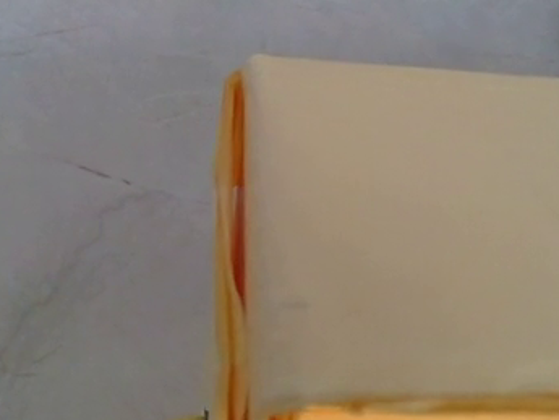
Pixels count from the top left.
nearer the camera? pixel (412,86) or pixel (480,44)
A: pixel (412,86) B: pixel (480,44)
A

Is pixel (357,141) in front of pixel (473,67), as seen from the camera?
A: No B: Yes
B

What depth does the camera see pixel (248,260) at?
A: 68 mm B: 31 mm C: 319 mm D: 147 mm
A

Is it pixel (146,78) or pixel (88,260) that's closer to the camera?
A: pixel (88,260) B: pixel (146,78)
A

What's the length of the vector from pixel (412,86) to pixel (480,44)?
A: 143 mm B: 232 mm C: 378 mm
B

